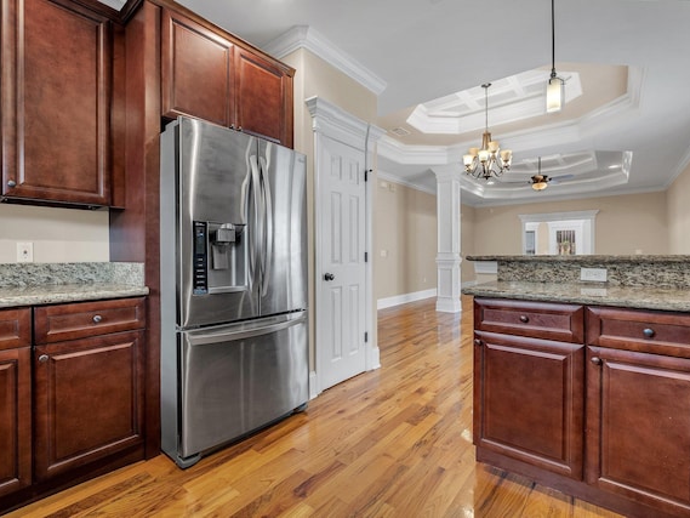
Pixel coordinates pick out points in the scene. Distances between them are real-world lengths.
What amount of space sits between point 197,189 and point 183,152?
20 centimetres

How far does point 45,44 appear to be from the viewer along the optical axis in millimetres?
1755

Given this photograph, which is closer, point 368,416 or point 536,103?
point 368,416

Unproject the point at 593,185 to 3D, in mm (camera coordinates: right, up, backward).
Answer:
(6325, 1887, -9480)

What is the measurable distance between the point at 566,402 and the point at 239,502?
4.95 ft

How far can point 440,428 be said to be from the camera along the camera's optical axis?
7.50 feet

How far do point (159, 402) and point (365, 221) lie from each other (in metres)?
2.17

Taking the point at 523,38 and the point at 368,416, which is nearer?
the point at 368,416

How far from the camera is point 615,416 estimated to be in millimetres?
1510

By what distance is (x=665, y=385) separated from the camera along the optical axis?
1.42 meters

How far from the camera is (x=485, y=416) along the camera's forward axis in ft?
6.03

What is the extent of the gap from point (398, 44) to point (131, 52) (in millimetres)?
1950

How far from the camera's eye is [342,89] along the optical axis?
311 centimetres

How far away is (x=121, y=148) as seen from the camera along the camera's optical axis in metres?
2.03

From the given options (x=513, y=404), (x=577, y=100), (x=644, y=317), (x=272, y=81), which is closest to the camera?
(x=644, y=317)

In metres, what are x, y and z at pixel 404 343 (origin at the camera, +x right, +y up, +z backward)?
(0.70, -1.01, -4.31)

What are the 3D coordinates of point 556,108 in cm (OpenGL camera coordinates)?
(124, 89, -218)

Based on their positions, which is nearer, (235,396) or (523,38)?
(235,396)

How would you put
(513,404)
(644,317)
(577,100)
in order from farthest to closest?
1. (577,100)
2. (513,404)
3. (644,317)

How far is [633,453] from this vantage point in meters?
1.48

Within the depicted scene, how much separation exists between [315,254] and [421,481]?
1619mm

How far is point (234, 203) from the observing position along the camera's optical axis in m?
2.01

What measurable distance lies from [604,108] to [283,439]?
5.41m
